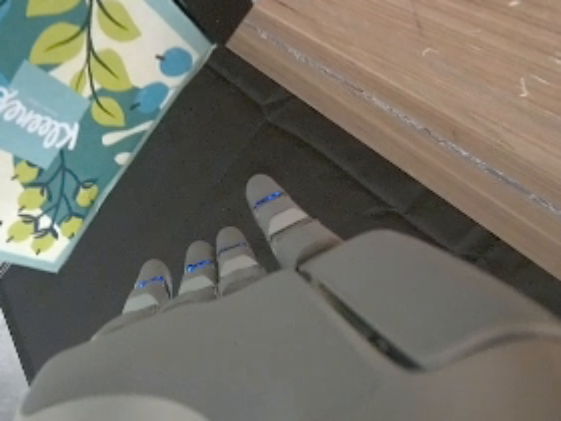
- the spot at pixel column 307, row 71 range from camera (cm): 58
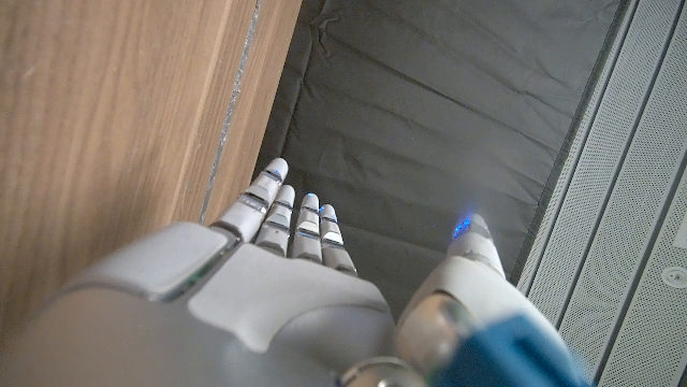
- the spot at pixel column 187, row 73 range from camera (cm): 20
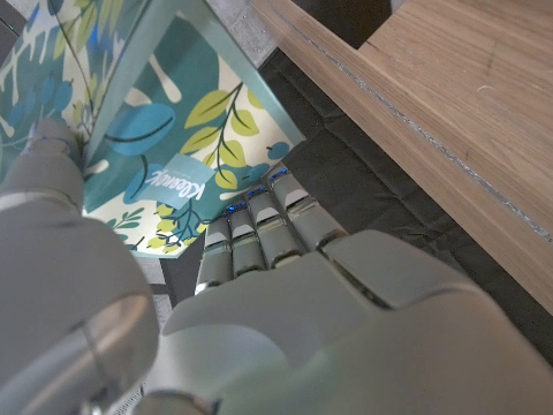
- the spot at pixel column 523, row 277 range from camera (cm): 49
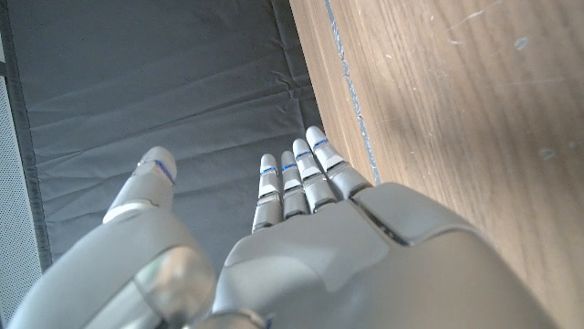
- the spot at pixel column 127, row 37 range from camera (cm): 58
